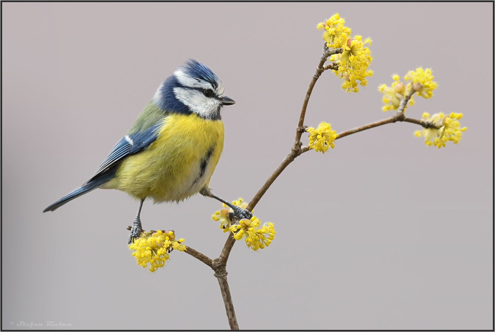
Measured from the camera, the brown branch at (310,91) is 0.231 meters away.
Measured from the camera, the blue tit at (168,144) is 0.283 meters away.
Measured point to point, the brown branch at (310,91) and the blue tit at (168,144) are 0.083 meters apart.
